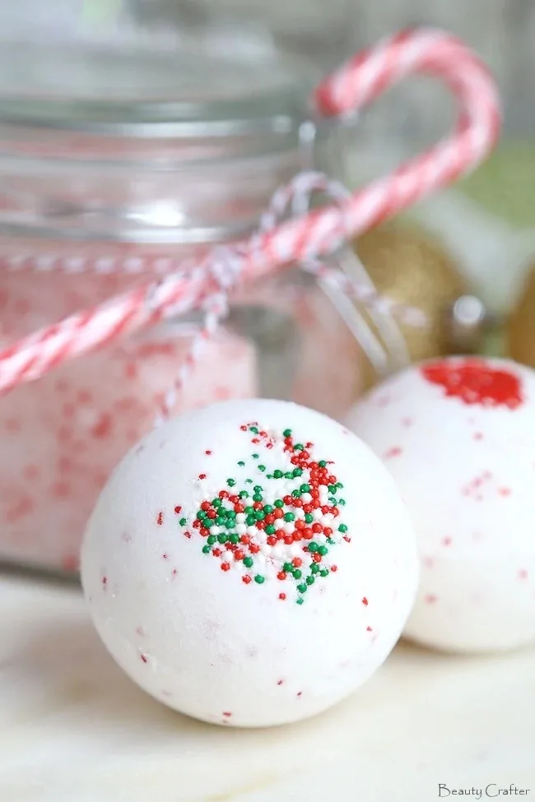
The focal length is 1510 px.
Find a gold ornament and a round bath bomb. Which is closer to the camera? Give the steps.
Gold ornament: at (413, 286), depth: about 42.4 cm
Round bath bomb: at (249, 563), depth: about 28.4 cm
Comparison: 28.4 < 42.4
Closer: round bath bomb
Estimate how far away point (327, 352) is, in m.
0.392
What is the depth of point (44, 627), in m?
0.344
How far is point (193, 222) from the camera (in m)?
0.363
